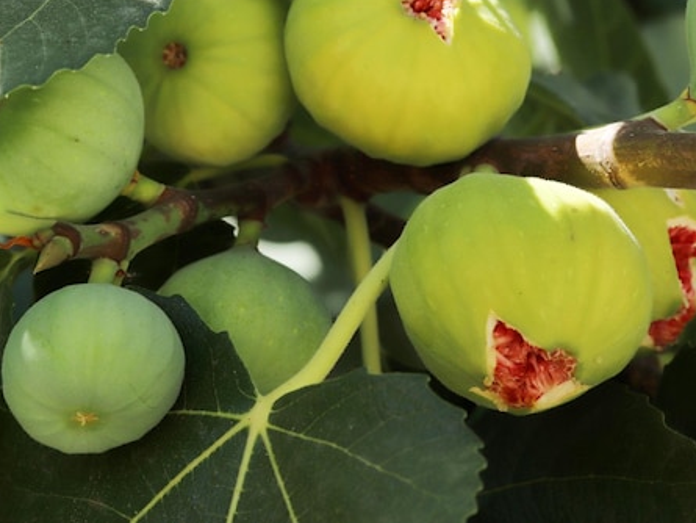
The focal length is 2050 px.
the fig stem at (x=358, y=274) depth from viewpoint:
43.3 centimeters
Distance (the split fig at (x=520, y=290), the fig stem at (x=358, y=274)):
8.6 centimeters
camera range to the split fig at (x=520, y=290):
35.1 centimeters
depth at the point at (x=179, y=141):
42.7 centimeters
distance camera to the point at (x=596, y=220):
36.0 centimeters
